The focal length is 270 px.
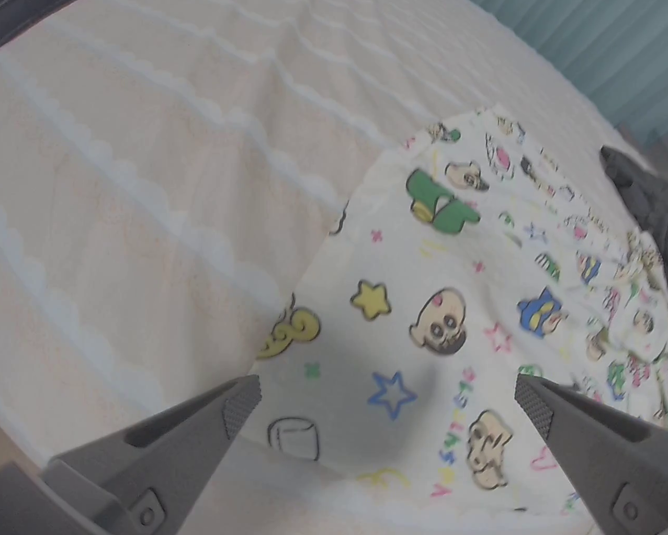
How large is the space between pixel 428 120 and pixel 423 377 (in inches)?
9.08

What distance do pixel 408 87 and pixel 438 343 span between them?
259mm

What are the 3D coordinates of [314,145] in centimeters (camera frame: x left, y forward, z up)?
(1.6, 18.2, 8.5)

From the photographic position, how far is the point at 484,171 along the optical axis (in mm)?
224

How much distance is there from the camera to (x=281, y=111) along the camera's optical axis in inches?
7.24

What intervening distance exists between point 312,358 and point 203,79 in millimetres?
214

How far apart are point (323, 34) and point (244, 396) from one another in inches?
13.38

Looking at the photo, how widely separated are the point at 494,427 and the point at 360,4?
1.811 ft

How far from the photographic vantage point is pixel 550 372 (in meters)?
0.16

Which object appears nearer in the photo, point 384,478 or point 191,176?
point 384,478

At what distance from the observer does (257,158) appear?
16.3 centimetres

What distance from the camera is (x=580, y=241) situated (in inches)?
9.33

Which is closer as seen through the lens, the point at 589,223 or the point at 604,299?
the point at 604,299

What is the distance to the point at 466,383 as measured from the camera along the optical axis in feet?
0.45

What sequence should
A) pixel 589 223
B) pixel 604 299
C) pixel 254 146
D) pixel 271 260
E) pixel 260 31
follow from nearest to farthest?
pixel 271 260, pixel 254 146, pixel 604 299, pixel 260 31, pixel 589 223

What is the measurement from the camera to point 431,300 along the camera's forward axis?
152mm

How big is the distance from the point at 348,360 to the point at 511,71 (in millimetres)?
662

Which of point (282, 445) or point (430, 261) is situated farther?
point (430, 261)

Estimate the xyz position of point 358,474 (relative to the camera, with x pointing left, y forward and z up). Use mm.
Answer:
(-8, 114, -100)

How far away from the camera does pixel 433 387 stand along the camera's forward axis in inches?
5.24

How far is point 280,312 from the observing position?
5.28 inches

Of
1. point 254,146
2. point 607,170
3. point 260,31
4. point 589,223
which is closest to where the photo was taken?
point 254,146

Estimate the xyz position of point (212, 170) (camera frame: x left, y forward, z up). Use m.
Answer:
(0.074, 0.152, 0.056)
